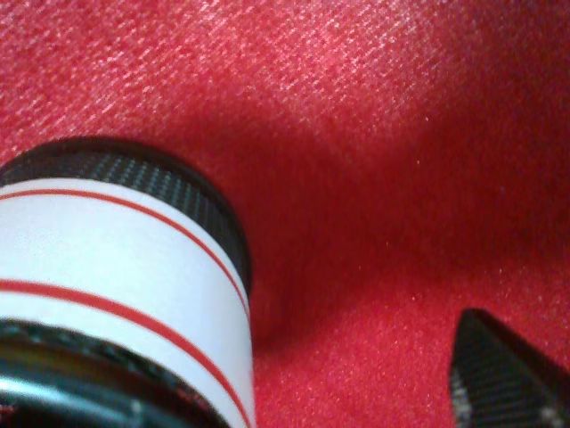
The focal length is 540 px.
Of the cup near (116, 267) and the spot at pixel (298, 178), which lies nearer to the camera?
The nearer one is the cup near (116, 267).
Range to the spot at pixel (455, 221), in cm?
Close to 17.0 cm.
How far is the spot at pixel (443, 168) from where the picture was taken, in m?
Close to 0.163 m.
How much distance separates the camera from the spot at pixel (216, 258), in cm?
12.2 cm from the camera.
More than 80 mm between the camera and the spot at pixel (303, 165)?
Yes.
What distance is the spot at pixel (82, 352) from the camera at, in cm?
The depth is 6.7 cm.
